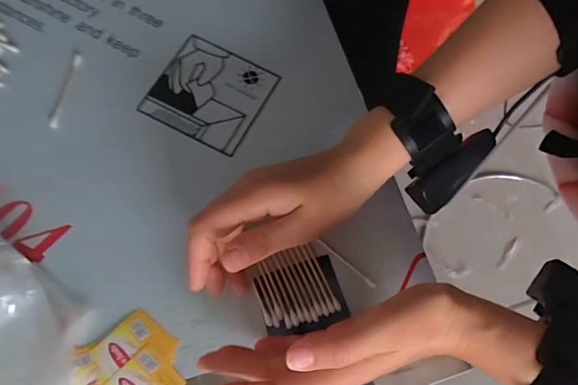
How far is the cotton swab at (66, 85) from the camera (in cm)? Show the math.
Edge pixels: (79, 52), (50, 128)
True size: about 6.7 cm
Size in pixels = sqrt((79 - 50)^2 + (128 - 52)^2) = 81 px
Focal length: about 430 px
Distance = focal length * true size / size in pixels = 430 * 6.7 / 81 = 35.6 cm
